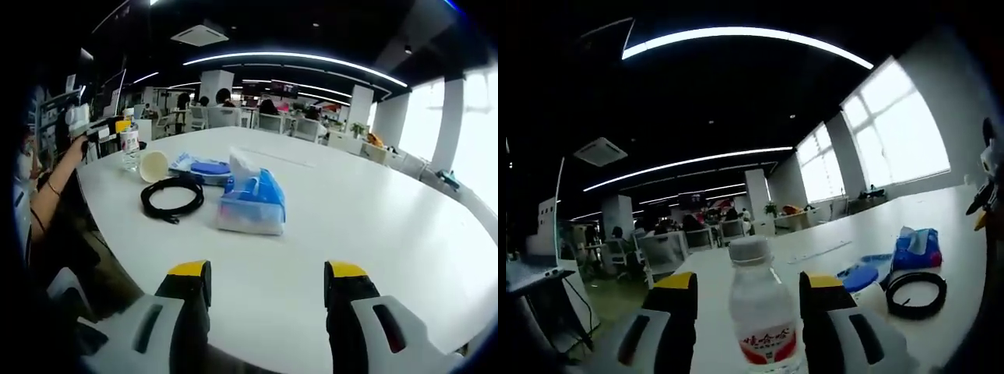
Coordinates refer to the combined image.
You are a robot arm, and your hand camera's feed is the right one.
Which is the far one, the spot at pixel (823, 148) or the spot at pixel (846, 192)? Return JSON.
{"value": "spot at pixel (823, 148)"}
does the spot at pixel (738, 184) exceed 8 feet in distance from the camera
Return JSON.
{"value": true}
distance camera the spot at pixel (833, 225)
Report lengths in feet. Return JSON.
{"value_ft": 3.5}
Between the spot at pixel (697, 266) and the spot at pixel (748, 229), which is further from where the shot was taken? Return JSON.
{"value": "spot at pixel (748, 229)"}
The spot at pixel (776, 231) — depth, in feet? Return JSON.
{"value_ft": 11.7}
